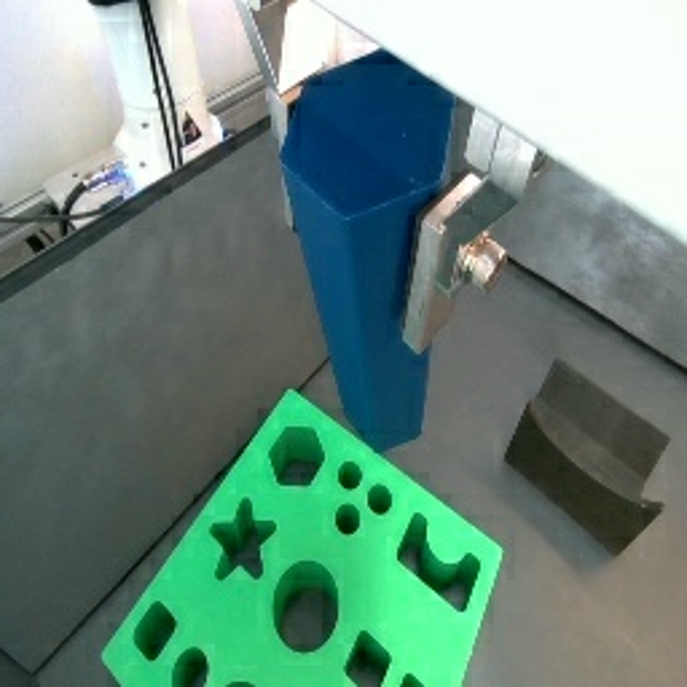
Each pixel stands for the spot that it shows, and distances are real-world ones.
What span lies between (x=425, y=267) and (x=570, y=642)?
36.0 centimetres

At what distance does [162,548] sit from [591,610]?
399mm

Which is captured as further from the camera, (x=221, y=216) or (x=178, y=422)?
(x=221, y=216)

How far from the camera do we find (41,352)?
0.36m

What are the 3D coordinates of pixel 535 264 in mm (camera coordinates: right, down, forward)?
(280, -86, 585)

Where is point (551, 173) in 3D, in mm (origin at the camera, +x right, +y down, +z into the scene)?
(301, -182, 581)

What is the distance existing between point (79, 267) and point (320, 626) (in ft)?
1.05

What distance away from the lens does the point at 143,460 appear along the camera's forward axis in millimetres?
398

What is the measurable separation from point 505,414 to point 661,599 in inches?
7.18

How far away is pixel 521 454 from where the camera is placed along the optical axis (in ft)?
1.40

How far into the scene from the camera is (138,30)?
0.47 metres

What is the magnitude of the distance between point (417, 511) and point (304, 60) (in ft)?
0.99

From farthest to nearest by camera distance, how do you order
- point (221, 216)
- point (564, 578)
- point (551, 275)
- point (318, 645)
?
point (551, 275)
point (221, 216)
point (564, 578)
point (318, 645)

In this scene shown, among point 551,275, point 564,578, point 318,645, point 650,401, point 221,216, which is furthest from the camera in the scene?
point 551,275

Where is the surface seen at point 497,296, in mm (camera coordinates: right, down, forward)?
(223, -52, 575)

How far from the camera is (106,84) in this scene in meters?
0.76

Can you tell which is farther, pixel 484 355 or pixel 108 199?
pixel 108 199

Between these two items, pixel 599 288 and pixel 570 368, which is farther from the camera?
pixel 599 288

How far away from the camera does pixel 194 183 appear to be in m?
0.43

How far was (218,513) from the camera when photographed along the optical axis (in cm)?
36.9

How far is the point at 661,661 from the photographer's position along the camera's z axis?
1.156ft

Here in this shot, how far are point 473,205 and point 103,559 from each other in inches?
15.74

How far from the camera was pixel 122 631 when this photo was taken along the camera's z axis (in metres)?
0.32
